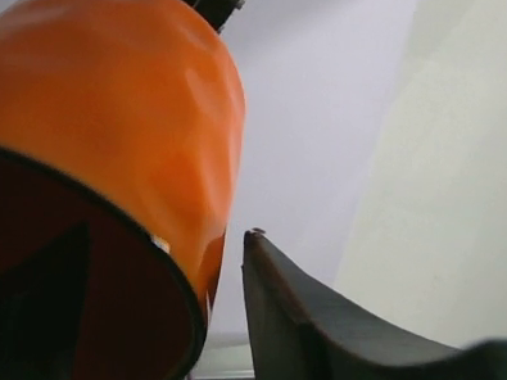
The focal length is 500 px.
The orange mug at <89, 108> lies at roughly 0.09 metres from the camera.
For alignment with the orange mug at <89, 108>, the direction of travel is left.
